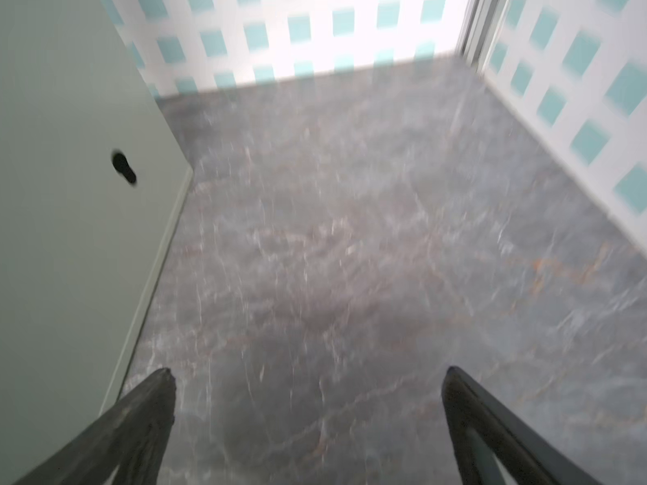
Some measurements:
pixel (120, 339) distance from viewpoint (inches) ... 6.5
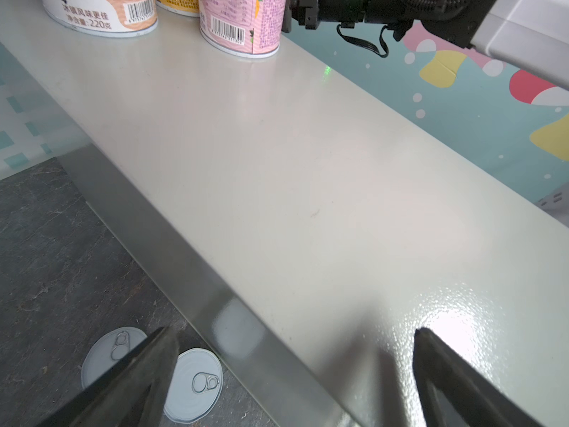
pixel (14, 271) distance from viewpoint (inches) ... 15.4
